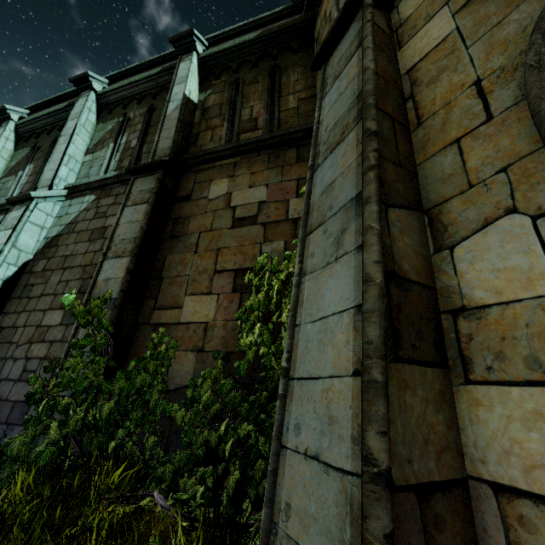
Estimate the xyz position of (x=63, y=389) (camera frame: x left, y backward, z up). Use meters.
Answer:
(2.57, -3.35, -1.44)

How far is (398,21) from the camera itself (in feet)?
10.7

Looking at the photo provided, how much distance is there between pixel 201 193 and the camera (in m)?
5.57

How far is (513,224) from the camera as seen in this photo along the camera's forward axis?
1.62m

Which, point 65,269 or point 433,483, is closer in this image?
point 433,483

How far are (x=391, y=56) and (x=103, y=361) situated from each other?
16.3 ft

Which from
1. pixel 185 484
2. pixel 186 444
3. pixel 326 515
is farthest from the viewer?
pixel 186 444

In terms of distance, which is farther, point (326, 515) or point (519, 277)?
point (519, 277)

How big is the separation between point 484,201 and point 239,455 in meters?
3.12

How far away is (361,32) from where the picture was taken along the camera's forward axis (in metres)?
2.85

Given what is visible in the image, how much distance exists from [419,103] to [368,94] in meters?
0.73

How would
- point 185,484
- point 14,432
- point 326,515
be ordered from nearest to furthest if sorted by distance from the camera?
point 326,515, point 185,484, point 14,432

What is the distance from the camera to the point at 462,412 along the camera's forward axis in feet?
5.06

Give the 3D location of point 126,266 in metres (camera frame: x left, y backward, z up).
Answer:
(2.38, -4.43, 0.09)

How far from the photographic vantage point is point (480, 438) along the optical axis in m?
1.44

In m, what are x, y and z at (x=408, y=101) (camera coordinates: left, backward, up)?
(-1.35, -2.70, 1.69)

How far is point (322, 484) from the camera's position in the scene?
4.42 feet

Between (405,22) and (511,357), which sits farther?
(405,22)

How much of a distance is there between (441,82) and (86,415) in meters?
5.16

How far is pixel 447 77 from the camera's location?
240cm

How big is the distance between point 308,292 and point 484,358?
1123mm

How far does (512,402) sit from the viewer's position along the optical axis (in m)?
1.38

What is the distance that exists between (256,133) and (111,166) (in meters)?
4.07
